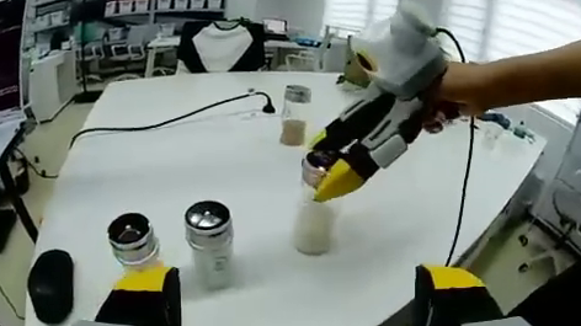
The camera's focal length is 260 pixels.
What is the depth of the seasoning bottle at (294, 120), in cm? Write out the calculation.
Physical size ≈ 13.3 cm
Endpoints: (291, 145), (299, 84)
Size in the image = √((299 − 291)² + (145 − 84)²) = 62 px
Distance from the camera = focal length × physical size ÷ size in the image = 260 × 13.3 ÷ 62 = 55.8 cm
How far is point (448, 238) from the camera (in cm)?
35.5
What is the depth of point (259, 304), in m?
0.236
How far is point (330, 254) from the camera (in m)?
0.312
